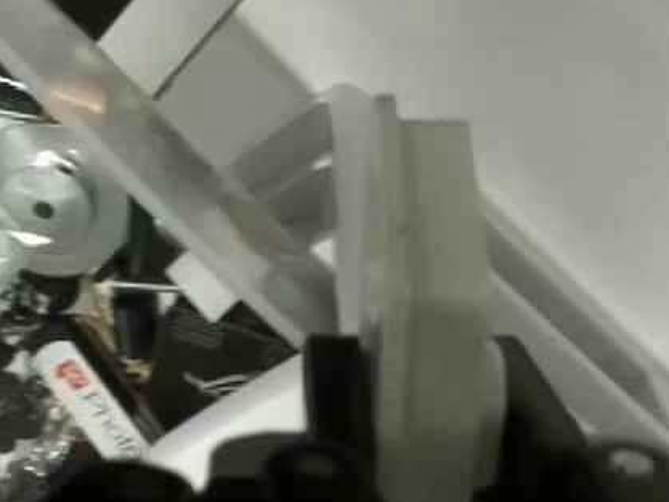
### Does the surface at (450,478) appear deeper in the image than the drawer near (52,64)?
No

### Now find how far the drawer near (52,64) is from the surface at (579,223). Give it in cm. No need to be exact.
24 centimeters

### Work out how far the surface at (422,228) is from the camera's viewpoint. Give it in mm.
150 millimeters

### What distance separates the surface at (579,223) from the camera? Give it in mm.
456 millimeters

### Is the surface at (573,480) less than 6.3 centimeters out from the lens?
No

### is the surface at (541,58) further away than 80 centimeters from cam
No

